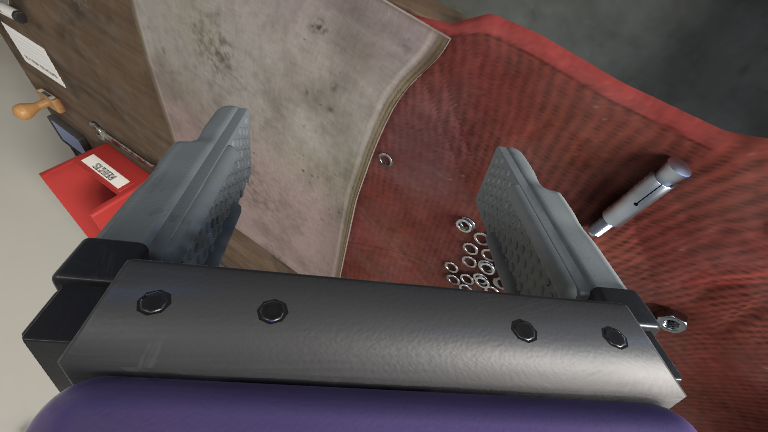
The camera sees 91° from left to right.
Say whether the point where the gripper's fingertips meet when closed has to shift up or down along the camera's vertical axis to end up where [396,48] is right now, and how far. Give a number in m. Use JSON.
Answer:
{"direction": "up", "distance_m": 0.094}

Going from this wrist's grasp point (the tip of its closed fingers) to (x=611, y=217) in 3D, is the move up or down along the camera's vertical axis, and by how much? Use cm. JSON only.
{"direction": "down", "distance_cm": 2.4}

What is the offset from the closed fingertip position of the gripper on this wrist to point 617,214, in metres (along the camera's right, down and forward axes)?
(0.150, 0.022, 0.083)

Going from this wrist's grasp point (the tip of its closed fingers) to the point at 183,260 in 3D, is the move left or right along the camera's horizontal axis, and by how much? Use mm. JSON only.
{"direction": "left", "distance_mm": 43}

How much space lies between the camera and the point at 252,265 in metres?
0.734

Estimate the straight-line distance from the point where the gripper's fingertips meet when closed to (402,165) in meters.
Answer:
0.183

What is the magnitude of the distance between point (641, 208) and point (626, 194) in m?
0.011

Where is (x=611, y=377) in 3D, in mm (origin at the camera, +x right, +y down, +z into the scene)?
(37, 27, 62)

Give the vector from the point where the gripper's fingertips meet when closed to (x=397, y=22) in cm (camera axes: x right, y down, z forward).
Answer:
(1.3, -10.5, 9.7)

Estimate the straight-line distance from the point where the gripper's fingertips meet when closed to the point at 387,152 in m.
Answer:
0.184

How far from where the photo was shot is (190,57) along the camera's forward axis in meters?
0.414

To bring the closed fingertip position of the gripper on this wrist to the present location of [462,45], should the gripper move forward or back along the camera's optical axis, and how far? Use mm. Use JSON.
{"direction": "forward", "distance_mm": 86}

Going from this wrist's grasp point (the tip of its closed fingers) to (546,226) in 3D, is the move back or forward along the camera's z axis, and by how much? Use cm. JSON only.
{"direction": "back", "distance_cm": 4.0}

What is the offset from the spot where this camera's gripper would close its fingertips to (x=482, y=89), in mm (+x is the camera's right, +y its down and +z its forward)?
(69, -60, 96)

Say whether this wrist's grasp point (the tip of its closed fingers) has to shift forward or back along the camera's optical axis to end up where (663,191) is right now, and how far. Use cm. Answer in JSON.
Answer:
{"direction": "forward", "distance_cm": 6.0}

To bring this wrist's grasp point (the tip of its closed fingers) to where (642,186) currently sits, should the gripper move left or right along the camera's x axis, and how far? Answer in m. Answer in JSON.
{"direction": "right", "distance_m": 0.154}

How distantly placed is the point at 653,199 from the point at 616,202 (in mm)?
21

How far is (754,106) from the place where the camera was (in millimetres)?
658

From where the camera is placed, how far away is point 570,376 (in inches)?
2.40

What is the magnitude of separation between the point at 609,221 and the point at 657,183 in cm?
3.8
